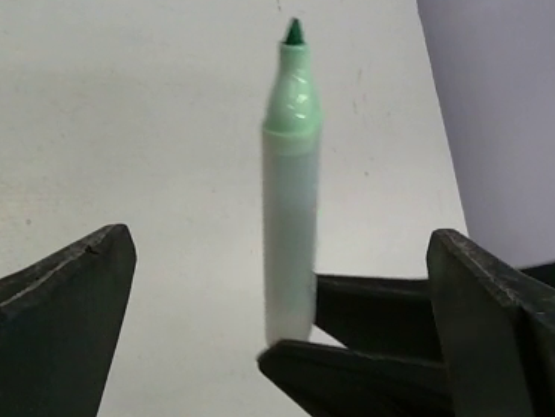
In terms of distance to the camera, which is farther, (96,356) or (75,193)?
(75,193)

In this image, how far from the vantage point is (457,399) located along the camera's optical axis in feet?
0.40

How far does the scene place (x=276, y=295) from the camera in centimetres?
17.3

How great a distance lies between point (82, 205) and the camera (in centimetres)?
37.2

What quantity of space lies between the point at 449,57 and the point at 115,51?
1.713ft

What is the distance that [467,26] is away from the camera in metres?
0.76

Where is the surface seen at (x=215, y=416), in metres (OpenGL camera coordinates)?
(-0.043, -0.144, -0.418)

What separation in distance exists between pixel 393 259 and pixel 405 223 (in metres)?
0.05

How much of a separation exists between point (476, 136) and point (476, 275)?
712 millimetres

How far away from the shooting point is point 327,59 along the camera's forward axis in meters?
0.58

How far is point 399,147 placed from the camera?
64.7 cm

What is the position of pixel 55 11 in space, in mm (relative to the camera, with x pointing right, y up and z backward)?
(-144, 128, -377)

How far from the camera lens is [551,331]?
8.0cm

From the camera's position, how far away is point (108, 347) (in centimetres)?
13.7

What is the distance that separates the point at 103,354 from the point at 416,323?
4.09 inches

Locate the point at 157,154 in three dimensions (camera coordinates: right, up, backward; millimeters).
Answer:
(-85, 38, -417)

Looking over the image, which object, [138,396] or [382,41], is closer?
[138,396]

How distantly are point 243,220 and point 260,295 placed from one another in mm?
60

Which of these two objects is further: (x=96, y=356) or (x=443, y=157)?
(x=443, y=157)

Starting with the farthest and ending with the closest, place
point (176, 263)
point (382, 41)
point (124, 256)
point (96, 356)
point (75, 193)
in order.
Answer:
point (382, 41)
point (176, 263)
point (75, 193)
point (124, 256)
point (96, 356)

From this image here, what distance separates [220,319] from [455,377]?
1.064ft

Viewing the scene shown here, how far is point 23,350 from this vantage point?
97 mm

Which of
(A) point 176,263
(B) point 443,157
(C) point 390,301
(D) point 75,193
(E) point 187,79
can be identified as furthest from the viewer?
(B) point 443,157
